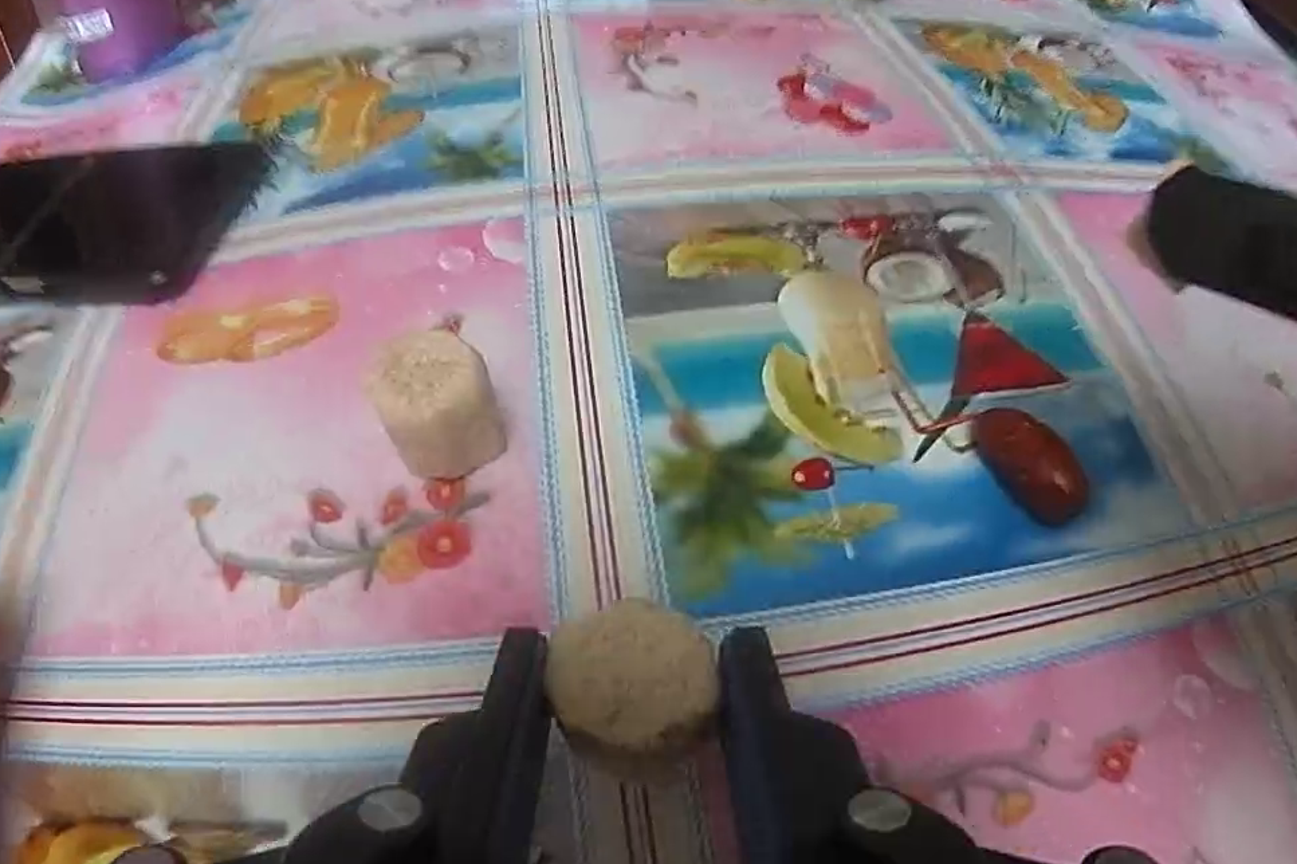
- If the robot clears objects from left to right in the image, which does it pick first, the round tan fruit at 631,686 or the black phone?
= the black phone
- Using a depth slice that isolates whichever of the round tan fruit at 631,686 and the black phone is nearer, would the slice contain the black phone?
= no
- With +z pointing forward from the camera, does the black phone have the lesser z coordinate compared with the tan block at 433,405?
= no
- If a box is put right beside the red date on its left-hand side in the picture, is it horizontally closer to the black phone than the red date is?
= yes
- Tap the tan block at 433,405 on its right side, camera view. Does the tan block at 433,405 end up farther or closer, relative to the red date?
= farther
